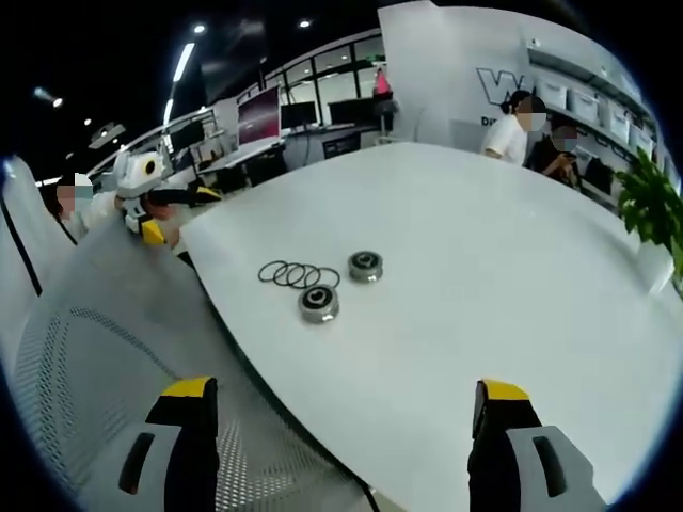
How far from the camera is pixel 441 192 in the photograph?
45.7cm

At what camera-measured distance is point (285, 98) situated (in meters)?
3.549

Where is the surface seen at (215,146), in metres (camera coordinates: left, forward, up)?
(2.418, 3.235, 2.341)

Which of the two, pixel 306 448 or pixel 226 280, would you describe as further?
pixel 226 280

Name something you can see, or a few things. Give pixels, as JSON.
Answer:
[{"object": "white mesh chair", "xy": [97, 353]}]

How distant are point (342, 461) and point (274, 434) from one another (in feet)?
0.201

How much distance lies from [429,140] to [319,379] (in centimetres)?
242.7

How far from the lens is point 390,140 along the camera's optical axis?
182.8cm

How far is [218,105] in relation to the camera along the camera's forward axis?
3326 millimetres

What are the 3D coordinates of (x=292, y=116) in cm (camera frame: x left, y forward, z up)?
(61.4, 218.2, 185.1)

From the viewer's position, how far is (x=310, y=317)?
0.221 meters

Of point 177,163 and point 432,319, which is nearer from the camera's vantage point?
point 432,319

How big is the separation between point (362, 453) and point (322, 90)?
176.59 inches

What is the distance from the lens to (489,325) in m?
0.193

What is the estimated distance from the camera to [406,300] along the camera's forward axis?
0.775 feet

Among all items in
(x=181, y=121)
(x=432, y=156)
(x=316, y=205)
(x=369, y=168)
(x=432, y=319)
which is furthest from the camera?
(x=181, y=121)

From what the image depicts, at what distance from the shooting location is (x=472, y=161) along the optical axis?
71.0 cm

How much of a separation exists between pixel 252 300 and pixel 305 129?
106.03 inches
